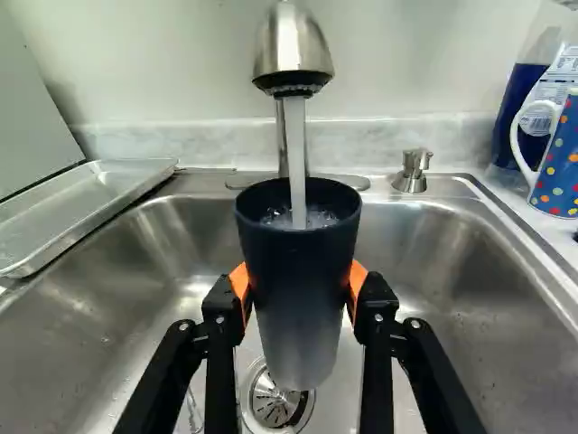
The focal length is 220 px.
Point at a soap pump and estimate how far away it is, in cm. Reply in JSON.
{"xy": [412, 173], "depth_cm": 33.8}
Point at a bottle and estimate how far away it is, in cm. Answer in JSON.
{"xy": [511, 104], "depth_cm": 29.6}
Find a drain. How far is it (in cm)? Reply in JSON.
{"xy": [275, 401], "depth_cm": 31.9}
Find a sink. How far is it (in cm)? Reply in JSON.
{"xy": [452, 270], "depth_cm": 31.1}
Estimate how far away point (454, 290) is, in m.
0.315
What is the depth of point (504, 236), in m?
0.261
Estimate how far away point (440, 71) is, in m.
0.352
